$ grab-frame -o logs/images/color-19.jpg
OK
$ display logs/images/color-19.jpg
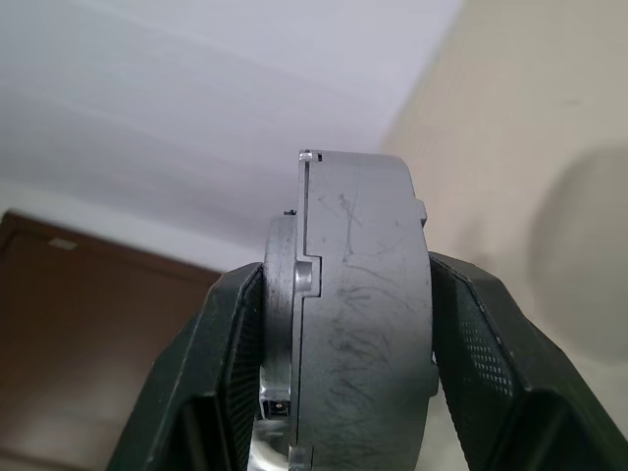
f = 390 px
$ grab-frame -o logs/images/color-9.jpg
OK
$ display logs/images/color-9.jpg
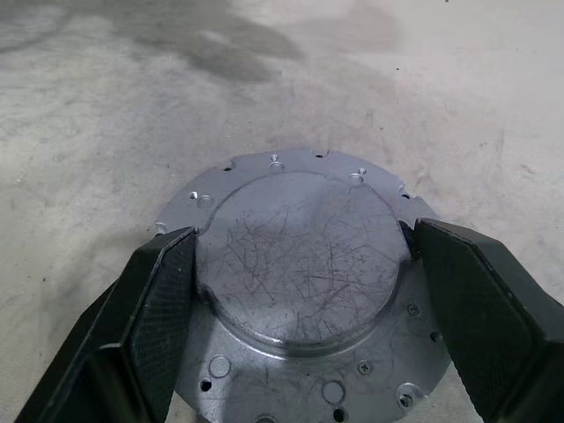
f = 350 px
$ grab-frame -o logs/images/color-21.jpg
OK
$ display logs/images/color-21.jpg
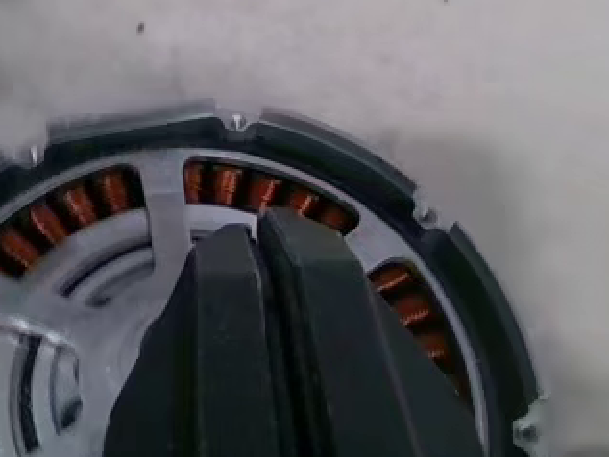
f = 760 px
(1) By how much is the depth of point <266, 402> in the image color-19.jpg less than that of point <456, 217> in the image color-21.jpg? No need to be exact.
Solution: 0.06 m
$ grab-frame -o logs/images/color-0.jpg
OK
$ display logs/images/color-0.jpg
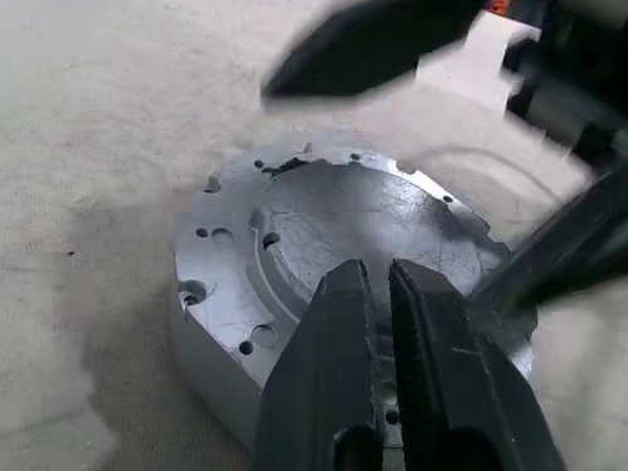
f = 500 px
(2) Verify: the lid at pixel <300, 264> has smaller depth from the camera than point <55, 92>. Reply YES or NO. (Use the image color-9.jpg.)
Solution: YES
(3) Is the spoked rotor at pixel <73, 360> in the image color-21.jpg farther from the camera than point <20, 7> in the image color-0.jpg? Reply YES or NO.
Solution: NO
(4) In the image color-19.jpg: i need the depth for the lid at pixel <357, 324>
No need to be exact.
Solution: 0.08 m
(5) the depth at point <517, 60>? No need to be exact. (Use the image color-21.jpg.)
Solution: 0.17 m
